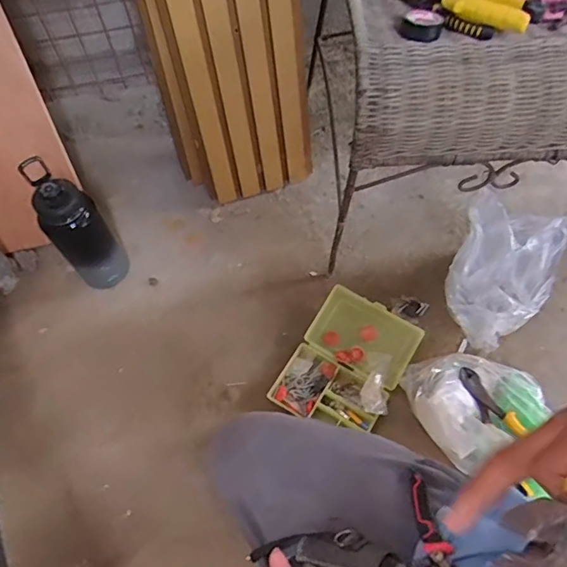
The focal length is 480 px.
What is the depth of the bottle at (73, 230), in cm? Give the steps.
Edge pixels: (22, 161), (122, 280)
Actual size ≈ 25.4 cm
Size in the image = √((122 - 22)² + (280 - 161)²) = 155 px
Depth = focal length · actual size / size in the image = 480 · 25.4 / 155 = 78.7 cm
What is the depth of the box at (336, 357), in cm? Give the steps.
Edge pixels: (377, 302), (307, 417)
Actual size ≈ 22.4 cm
Size in the image = √((377 - 307)² + (417 - 302)²) = 135 px
Depth = focal length · actual size / size in the image = 480 · 22.4 / 135 = 79.6 cm
